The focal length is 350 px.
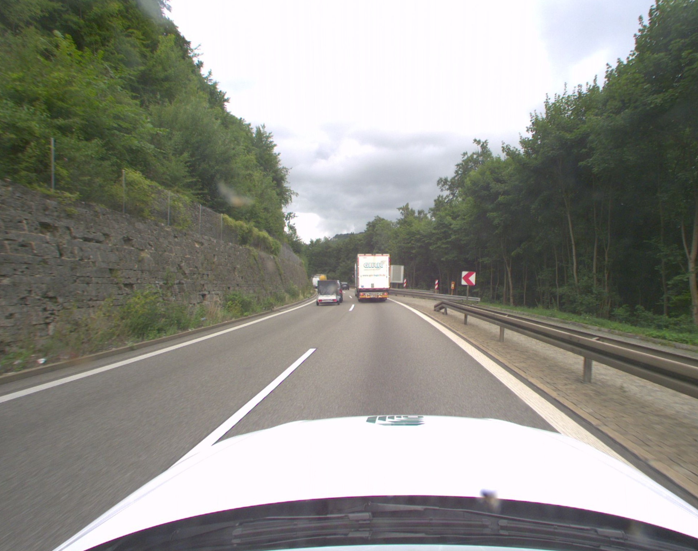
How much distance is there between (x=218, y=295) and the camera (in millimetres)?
16766

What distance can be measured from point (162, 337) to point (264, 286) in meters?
13.6

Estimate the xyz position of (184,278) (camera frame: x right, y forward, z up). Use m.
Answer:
(-6.25, 14.48, -0.12)

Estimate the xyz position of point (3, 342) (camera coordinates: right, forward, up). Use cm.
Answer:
(-654, 754, -127)

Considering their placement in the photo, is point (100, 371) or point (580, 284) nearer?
point (100, 371)

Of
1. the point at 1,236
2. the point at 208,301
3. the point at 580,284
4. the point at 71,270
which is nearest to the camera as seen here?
the point at 1,236

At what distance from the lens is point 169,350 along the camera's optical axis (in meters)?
8.85

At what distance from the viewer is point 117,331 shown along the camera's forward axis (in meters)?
10.1

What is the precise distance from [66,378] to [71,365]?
1198 millimetres

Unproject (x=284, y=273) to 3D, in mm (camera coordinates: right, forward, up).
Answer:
(-5471, 31788, 124)

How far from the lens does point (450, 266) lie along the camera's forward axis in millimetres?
55898

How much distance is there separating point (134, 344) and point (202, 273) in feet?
22.3

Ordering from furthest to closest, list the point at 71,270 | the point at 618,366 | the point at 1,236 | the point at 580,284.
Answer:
the point at 580,284
the point at 71,270
the point at 1,236
the point at 618,366

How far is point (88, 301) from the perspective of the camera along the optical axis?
9727mm

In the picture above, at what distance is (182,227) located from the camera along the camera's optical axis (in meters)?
16.4

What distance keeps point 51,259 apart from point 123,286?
219 cm

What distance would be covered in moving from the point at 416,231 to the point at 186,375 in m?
43.2

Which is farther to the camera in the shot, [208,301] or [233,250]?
[233,250]

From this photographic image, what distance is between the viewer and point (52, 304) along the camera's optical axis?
8.77 metres

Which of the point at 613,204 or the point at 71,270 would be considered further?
the point at 613,204

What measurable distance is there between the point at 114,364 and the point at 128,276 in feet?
15.0

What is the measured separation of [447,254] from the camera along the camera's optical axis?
148 feet

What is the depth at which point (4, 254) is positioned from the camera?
8124 mm
